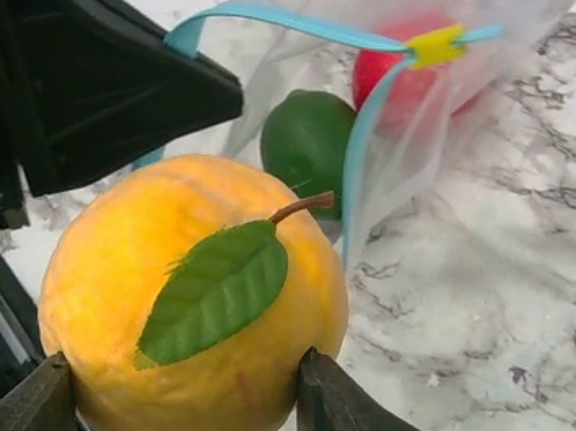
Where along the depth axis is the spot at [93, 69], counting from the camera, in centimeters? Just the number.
20.5
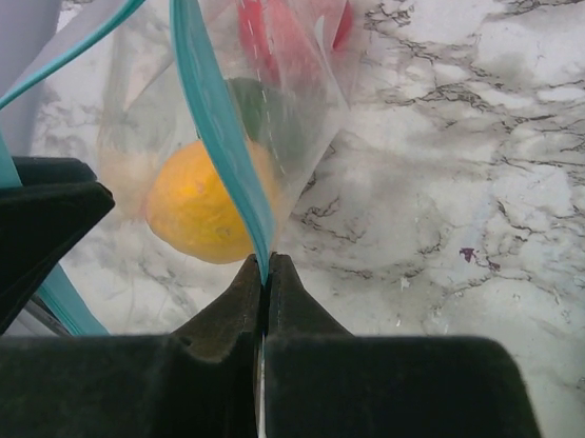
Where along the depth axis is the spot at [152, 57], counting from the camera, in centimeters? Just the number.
40.4
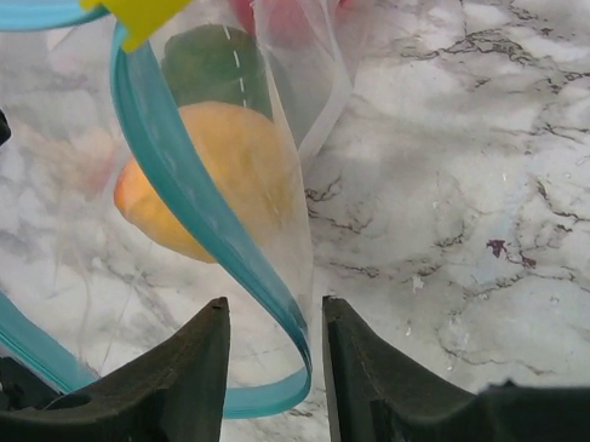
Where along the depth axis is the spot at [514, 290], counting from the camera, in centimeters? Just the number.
23.8
